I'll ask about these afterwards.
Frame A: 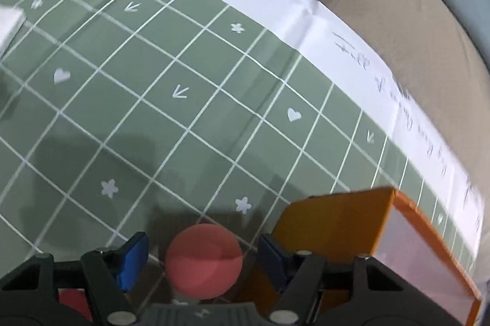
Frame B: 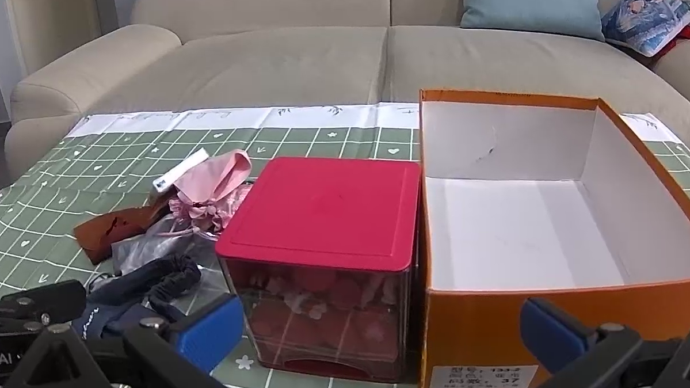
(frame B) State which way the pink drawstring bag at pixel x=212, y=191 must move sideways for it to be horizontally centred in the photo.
Right
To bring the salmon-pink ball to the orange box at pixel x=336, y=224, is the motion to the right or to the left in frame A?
Right
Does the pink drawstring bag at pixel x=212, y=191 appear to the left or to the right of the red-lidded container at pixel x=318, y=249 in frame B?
Left
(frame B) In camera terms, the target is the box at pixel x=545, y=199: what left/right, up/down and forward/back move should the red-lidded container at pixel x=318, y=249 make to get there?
8.6 in to the right, then 1.0 in up, then 9.0 in forward
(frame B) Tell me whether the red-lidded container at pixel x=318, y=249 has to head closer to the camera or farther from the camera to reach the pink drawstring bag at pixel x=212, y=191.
Farther
